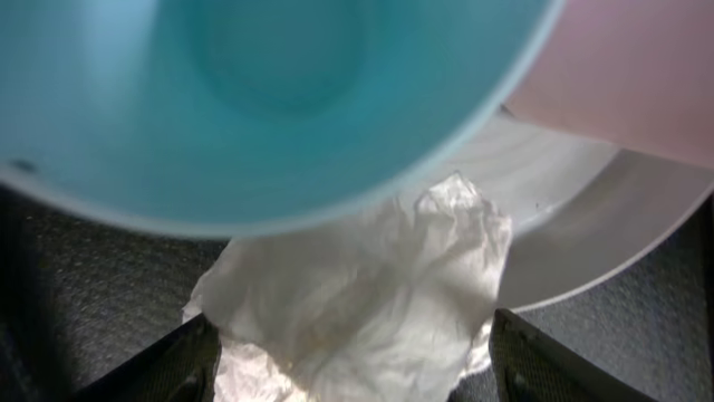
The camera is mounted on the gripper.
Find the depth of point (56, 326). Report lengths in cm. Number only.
13.1
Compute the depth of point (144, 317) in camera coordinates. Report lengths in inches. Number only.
5.3
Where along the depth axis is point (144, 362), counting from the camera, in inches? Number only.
2.6
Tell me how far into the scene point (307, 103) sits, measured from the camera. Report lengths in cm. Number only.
11.9
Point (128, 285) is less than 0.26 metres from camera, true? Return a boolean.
true
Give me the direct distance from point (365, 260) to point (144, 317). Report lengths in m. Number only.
0.093
